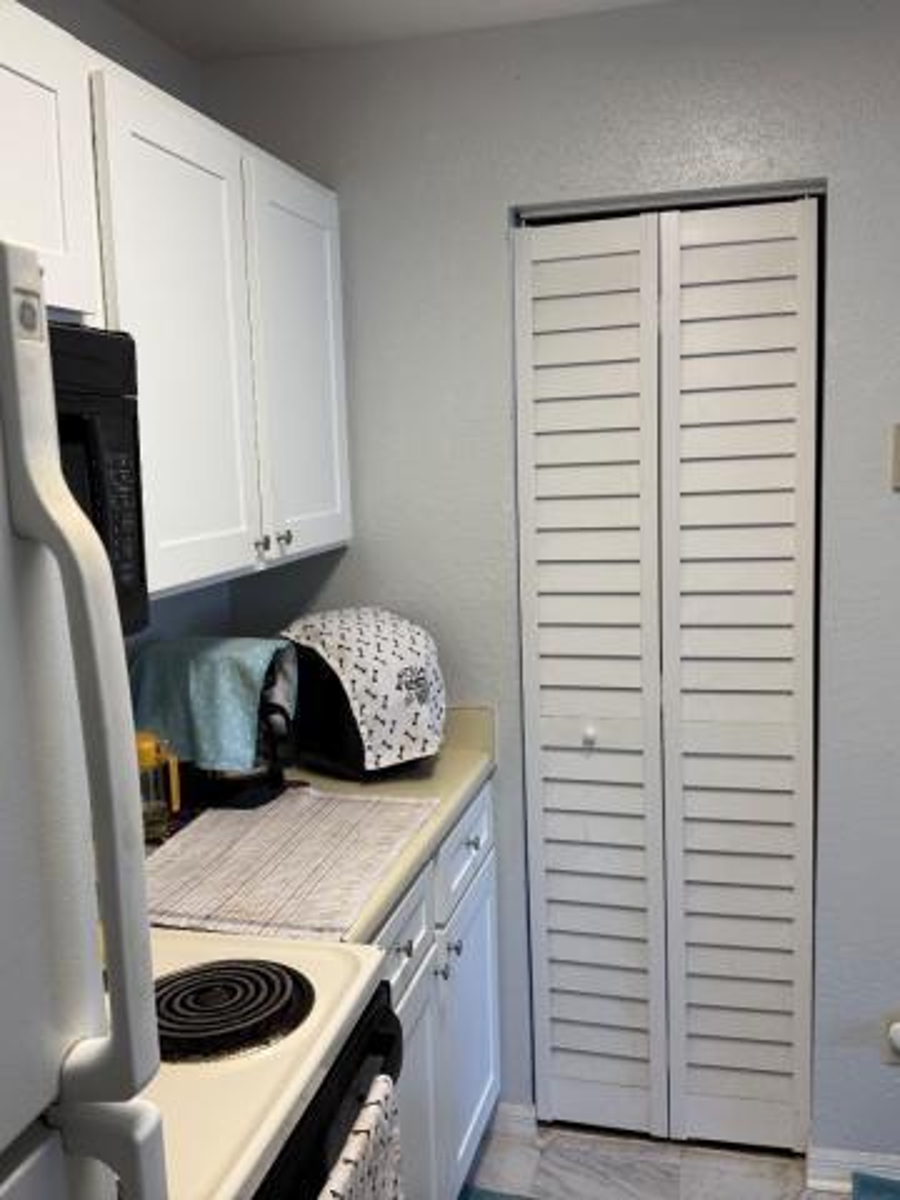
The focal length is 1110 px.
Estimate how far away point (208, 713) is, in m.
1.950
